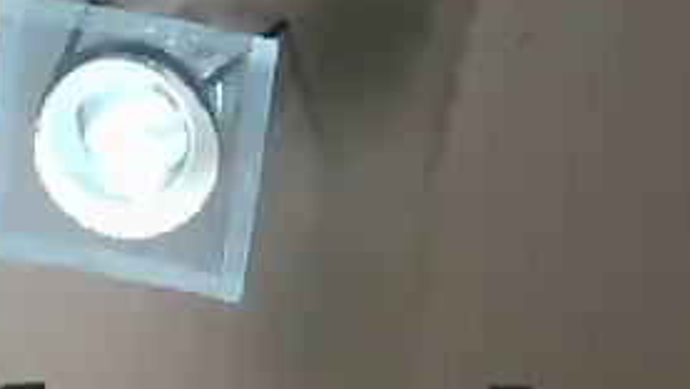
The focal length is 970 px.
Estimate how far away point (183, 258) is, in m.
0.447
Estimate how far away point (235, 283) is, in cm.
44.8
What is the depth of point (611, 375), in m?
0.593
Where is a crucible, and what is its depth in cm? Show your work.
Position in the image: (123, 143)
Opposite edges: (57, 79), (192, 215)
Size in pixels = √((192 − 57)² + (215 − 79)²) = 192 px
True size ≈ 8.6 cm
Distance = focal length × true size / size in pixels = 970 × 8.6 / 192 = 43.4 cm
